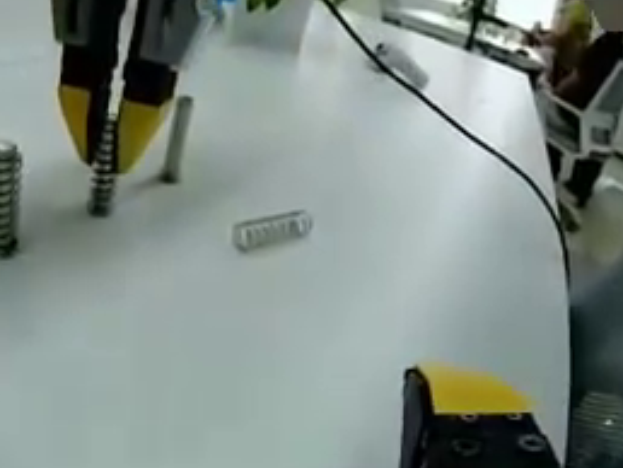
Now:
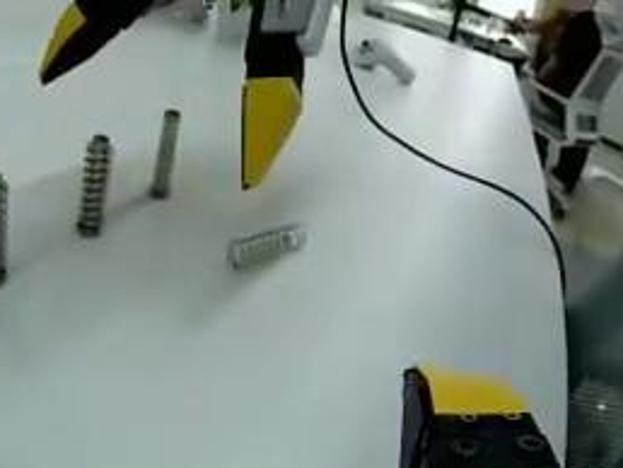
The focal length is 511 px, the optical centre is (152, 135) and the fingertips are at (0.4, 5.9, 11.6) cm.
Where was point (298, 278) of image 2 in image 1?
[303, 263]
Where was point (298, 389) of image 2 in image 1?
[297, 369]
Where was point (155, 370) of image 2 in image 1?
[157, 345]
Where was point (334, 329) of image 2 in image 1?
[336, 313]
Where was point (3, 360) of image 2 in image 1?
[9, 330]
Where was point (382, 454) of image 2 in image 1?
[383, 451]
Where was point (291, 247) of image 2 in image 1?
[298, 232]
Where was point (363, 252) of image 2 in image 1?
[368, 241]
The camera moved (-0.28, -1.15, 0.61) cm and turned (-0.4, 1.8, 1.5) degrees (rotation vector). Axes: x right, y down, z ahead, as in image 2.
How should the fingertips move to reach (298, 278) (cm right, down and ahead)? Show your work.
In image 1: (303, 263)
Lens distortion: small
With the camera's turn undone = (303, 263) rotated by (0.4, -1.8, -1.5) degrees = (289, 254)
Disparity in y = 254 − 278 = -24 px
Pixels from centre = 254 − 135 = 119 px
Depth = (focal length × move down − pixels from centre × move ahead) / disparity = (511 × (-1.15) − 119 × 0.61) / (-24) = (-587.65 − 72.59) / (-24) = -660.24 / (-24) = 27.5 cm
Right of the camera ≈ 8.3 cm
Down from the camera ≈ 8.2 cm
From the fingertips = (right, down, depth) − fingertips = (8.3, 8.2, 27.5) − (0.4, 5.9, 11.6) = (7.9, 2.3, 15.9) cm
If I closed now, would that point be between the fingertips? no
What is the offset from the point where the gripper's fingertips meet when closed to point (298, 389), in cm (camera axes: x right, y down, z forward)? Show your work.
In image 1: (297, 369)
Lens distortion: too large to triangulate
Depth ≈ 19.7 cm
Right of the camera ≈ 6.4 cm
Down from the camera ≈ 11.1 cm
From the fingertips = (right, down, depth) − fingertips = (6.4, 11.1, 19.7) − (0.4, 5.9, 11.6) = (6.0, 5.2, 8.1) cm
If I closed now, would that point be between the fingertips? no
